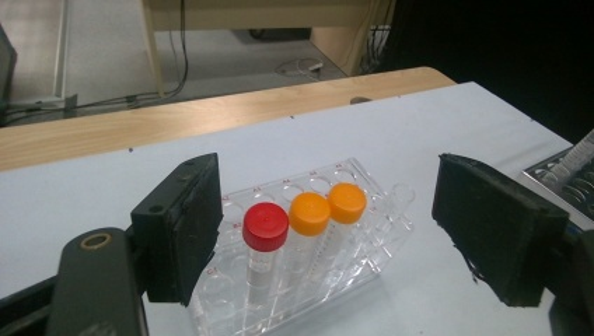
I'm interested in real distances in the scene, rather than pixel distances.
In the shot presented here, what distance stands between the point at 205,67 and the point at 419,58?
1.21 meters

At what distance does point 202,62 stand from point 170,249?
6.590ft

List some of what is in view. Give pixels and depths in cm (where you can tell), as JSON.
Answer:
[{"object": "clear rack", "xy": [364, 275]}, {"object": "red-capped tube", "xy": [264, 228], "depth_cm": 13.3}]

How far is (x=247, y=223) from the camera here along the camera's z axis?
133 mm

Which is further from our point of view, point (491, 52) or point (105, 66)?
point (105, 66)

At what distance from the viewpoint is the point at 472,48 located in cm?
109.8

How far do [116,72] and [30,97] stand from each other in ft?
1.39

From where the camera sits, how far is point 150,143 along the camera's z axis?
37.0cm

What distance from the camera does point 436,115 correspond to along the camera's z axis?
47.3cm

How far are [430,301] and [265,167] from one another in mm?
205

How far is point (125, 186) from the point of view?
29.5 centimetres

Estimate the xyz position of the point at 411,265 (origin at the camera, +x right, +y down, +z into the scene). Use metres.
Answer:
(0.105, 0.090, 0.279)

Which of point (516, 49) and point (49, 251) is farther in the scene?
point (516, 49)

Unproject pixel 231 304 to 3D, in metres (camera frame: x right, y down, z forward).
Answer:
(-0.035, 0.074, 0.165)

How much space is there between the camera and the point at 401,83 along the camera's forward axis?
22.81 inches

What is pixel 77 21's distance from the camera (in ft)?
6.76

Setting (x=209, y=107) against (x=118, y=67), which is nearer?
(x=209, y=107)

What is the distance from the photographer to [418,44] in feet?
4.34
